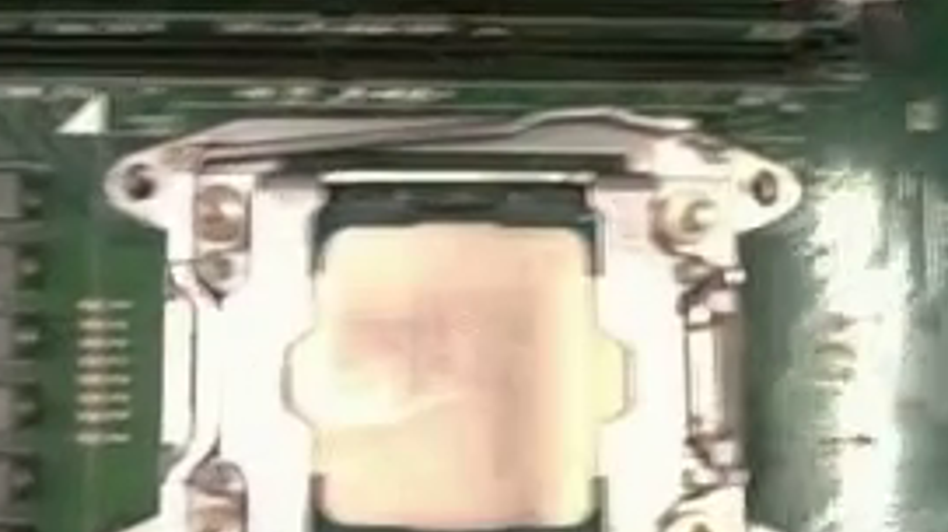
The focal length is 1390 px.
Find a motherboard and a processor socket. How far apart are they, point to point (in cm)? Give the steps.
Motherboard: at (61, 267), depth: about 20.8 cm
Processor socket: at (456, 327), depth: about 19.9 cm
Offset across the image: about 5.9 cm
Depth offset = 20.8 - 19.9 = 0.9 cm
Straight-line distance = sqrt(offset across the image^2 + depth offset^2) = sqrt(5.9^2 + 0.9^2) = 6.0 cm
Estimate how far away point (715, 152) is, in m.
0.207
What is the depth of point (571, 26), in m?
0.212
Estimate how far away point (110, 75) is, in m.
0.211
